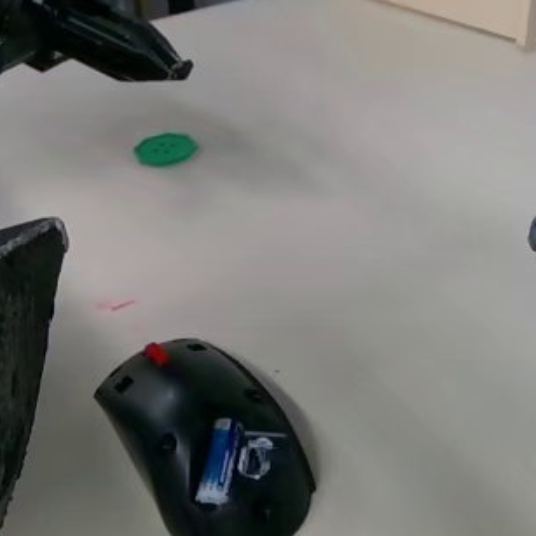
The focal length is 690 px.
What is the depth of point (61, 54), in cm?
40.4
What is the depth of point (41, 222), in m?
0.098
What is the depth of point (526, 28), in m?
0.634
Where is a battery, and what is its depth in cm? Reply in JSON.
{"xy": [220, 461], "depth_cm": 24.6}
